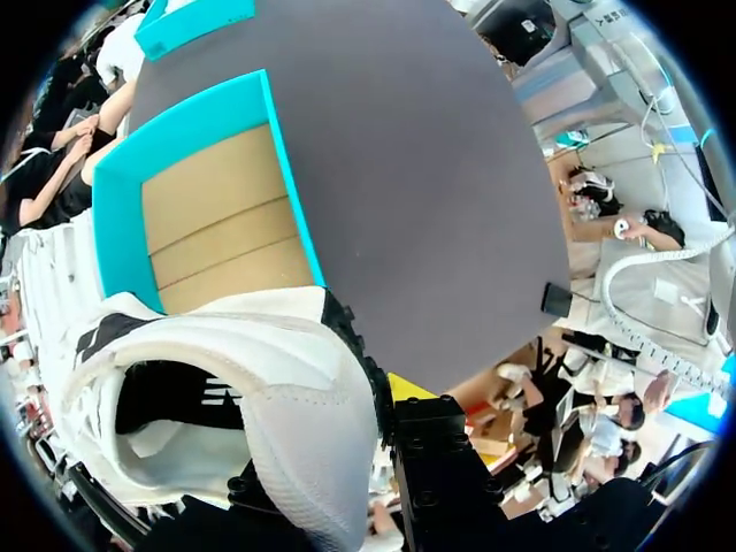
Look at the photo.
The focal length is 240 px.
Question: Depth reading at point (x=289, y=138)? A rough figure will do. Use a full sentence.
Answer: The distance between the camera and point (x=289, y=138) comes out to 342mm.

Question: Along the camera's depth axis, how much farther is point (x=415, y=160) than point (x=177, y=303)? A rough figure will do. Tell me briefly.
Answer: Along the depth axis, point (x=415, y=160) lies beyond point (x=177, y=303) by 73mm.

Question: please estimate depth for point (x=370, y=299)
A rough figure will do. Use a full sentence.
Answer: Relative to the camera, point (x=370, y=299) sits at a depth of 401mm.

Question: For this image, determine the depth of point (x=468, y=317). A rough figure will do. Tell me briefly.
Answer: From the lens, point (x=468, y=317) is about 450mm away.

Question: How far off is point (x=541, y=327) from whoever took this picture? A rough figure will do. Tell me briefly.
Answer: From the lens, point (x=541, y=327) is about 512mm away.

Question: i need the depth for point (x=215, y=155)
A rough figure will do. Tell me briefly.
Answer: In this image, the depth of point (x=215, y=155) is roughly 312mm.

